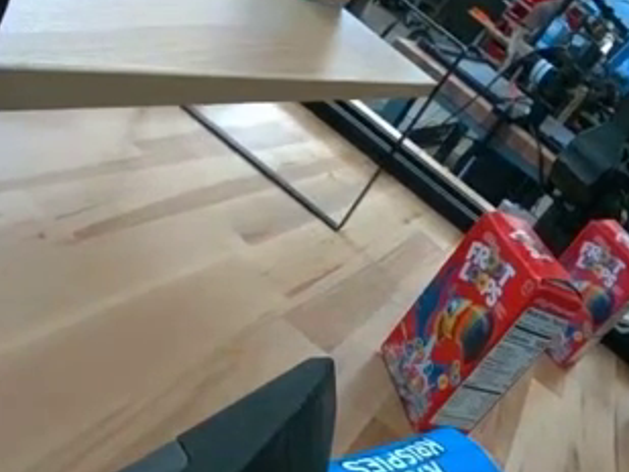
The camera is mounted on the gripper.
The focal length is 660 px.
The distance from the camera to the spot at column 623, row 259 is 54.3 cm.
The spot at column 520, row 129 appears at a camera distance of 172.3 cm.
The spot at column 33, row 121 is at a depth of 45.5 cm.
From the viewpoint of this photo, the spot at column 119, row 167 is 46.2 cm away.
In this image, the depth of the spot at column 123, row 184 is roughly 44.7 cm.
